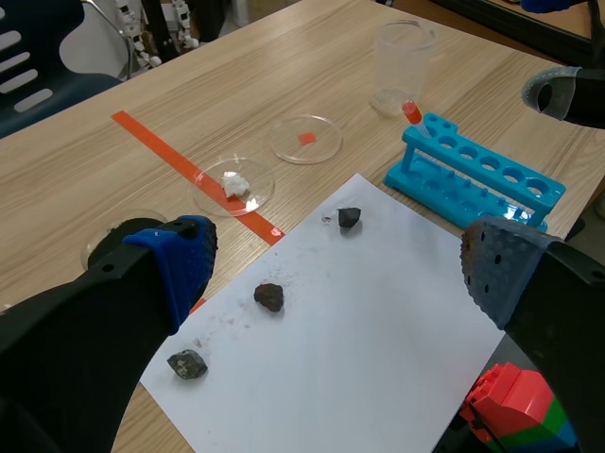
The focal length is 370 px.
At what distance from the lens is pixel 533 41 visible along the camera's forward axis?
0.69 meters

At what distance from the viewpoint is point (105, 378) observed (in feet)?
0.25

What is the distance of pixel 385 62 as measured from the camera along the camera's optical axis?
0.46 metres

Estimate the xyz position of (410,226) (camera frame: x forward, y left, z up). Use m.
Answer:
(0.384, -0.109, 0.008)

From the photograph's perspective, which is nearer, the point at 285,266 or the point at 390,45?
the point at 285,266

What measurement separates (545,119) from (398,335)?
1.265 feet

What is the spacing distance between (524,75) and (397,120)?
23.7cm

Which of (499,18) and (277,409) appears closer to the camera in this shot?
(277,409)

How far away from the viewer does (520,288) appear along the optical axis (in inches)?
3.64

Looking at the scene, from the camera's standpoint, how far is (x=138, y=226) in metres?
0.39

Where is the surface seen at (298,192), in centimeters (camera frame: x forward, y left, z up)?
(41.6, 0.8, 4.6)

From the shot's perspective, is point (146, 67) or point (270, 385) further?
point (146, 67)

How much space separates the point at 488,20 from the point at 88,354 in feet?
2.96

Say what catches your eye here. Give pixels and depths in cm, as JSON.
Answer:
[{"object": "table", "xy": [237, 94], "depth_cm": 53.2}, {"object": "white paper sheet", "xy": [378, 330], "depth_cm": 31.7}]

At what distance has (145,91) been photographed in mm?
541

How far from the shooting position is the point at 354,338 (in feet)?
1.03

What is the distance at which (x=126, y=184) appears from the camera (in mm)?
425

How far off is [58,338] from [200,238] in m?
0.05
